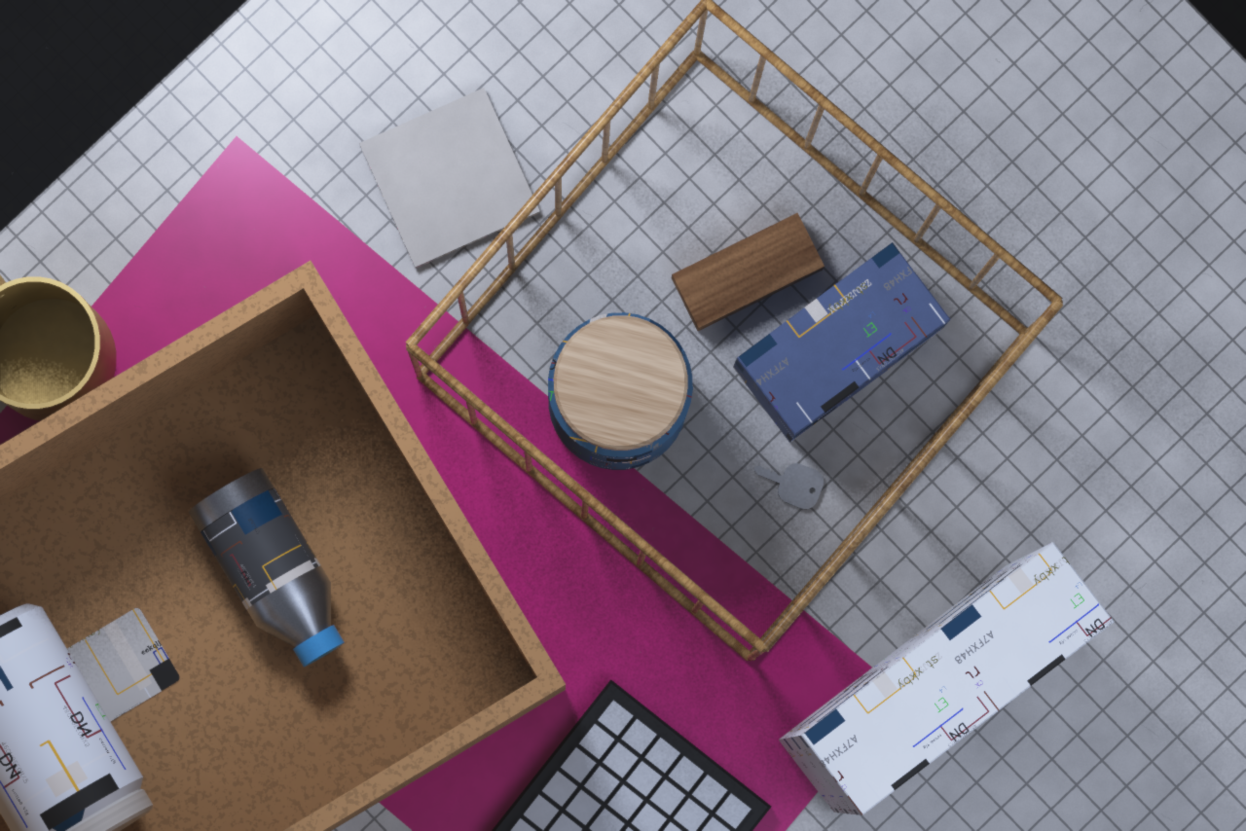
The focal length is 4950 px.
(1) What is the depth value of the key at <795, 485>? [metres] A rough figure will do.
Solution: 3.2
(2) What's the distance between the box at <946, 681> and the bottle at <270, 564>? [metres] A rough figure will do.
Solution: 0.5
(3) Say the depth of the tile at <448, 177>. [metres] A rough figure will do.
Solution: 3.2
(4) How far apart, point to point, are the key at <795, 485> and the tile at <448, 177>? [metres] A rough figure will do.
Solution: 0.3
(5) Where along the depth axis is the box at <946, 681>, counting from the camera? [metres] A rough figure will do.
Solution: 2.9
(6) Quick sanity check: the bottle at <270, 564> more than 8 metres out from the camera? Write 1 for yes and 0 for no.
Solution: 0
